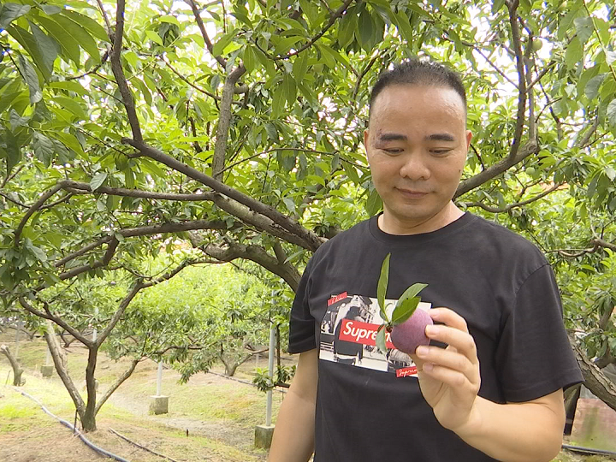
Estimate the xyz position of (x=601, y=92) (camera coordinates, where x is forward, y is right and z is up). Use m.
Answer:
(1.99, 1.05, 0.49)

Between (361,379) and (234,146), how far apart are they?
212cm

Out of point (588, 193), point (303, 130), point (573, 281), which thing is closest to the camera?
point (588, 193)

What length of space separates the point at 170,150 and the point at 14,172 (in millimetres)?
2203

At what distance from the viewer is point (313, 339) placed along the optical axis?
58.3 inches

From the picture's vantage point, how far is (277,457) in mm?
1469

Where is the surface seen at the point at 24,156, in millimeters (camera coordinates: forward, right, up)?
(3910, -1911, 500)

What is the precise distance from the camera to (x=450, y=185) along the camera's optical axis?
1185mm

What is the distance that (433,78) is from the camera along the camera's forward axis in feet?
3.86

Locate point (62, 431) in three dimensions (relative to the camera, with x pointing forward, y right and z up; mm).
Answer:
(8318, -3533, -2886)

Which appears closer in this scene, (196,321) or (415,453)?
(415,453)

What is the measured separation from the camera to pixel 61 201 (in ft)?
9.35

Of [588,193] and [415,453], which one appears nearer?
[415,453]

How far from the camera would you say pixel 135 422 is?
9756 millimetres

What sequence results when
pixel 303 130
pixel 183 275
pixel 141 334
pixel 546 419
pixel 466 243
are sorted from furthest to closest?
1. pixel 183 275
2. pixel 141 334
3. pixel 303 130
4. pixel 466 243
5. pixel 546 419

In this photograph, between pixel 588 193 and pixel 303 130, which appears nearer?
pixel 588 193

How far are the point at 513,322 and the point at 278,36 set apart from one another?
1284 mm

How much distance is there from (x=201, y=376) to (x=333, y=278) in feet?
49.4

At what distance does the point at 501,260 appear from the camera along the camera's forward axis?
1.14m

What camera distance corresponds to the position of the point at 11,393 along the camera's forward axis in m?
11.6

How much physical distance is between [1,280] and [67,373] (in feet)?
18.7

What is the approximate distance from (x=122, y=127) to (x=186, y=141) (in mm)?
783

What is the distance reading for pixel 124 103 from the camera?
1.82 metres
